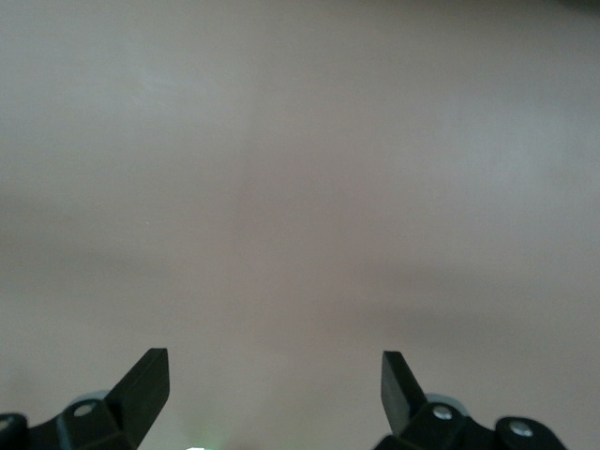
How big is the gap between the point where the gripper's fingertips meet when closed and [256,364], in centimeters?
51.1

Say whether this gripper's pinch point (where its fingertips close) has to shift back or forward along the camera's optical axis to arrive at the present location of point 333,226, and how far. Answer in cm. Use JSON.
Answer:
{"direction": "forward", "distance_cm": 42.7}

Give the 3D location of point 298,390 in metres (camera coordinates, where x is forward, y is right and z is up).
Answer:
(0.646, -0.007, -0.293)

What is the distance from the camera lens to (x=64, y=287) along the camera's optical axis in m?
0.608

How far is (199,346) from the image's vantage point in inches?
24.77

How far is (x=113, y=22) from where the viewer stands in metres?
0.533

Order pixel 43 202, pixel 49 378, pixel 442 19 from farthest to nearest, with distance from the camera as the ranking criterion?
1. pixel 49 378
2. pixel 43 202
3. pixel 442 19

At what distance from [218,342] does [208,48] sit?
0.477 metres

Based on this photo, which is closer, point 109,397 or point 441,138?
point 109,397

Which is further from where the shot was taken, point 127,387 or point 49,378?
point 49,378

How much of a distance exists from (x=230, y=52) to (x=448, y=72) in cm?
33.2

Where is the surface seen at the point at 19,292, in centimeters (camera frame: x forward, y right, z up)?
(60.9, -48.0, -11.3)

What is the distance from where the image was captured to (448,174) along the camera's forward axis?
57.6cm

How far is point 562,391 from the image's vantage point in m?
0.647

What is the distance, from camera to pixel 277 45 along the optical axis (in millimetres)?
540

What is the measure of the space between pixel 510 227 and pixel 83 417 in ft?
2.090

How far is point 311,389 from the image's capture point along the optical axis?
0.646m

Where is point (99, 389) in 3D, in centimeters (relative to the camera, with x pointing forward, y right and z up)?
(64.5, -36.3, -29.3)

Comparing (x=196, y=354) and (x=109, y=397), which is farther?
(x=196, y=354)

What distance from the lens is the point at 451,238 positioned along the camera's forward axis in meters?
0.595

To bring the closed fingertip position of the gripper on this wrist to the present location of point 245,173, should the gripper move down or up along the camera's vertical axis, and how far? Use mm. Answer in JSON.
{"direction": "up", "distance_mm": 143}

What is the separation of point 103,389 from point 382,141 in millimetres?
647

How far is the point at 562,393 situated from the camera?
0.648 metres

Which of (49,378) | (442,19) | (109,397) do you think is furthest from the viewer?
(49,378)

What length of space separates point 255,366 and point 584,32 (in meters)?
0.740

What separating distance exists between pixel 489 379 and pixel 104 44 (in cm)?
84.1

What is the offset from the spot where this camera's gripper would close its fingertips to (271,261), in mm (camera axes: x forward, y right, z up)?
(437, -40, 3)
